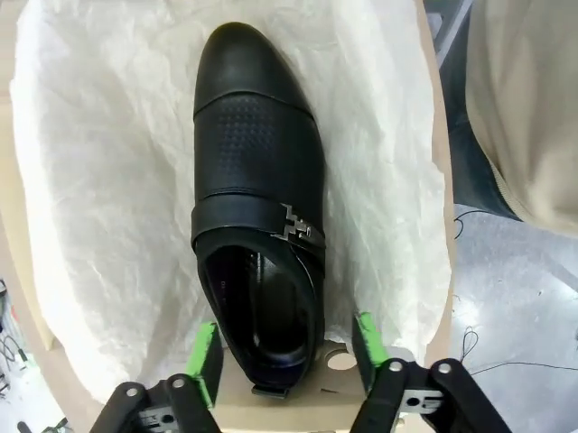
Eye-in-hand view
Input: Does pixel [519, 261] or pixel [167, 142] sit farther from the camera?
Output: pixel [519, 261]
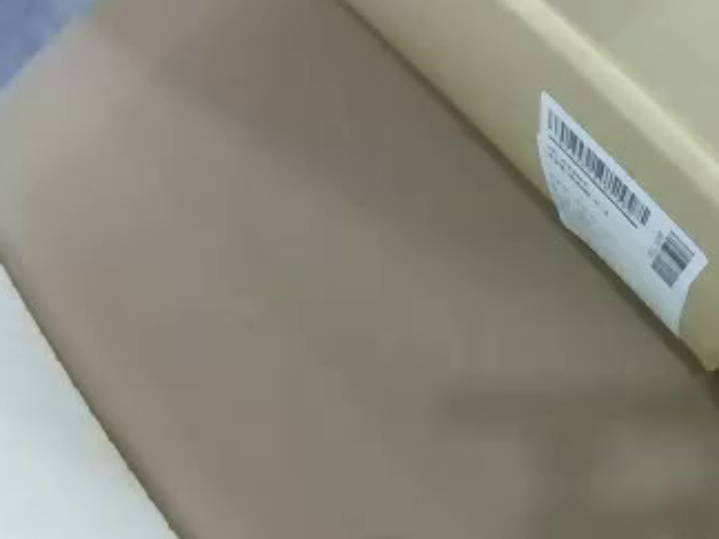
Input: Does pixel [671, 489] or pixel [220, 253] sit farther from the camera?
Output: pixel [220, 253]
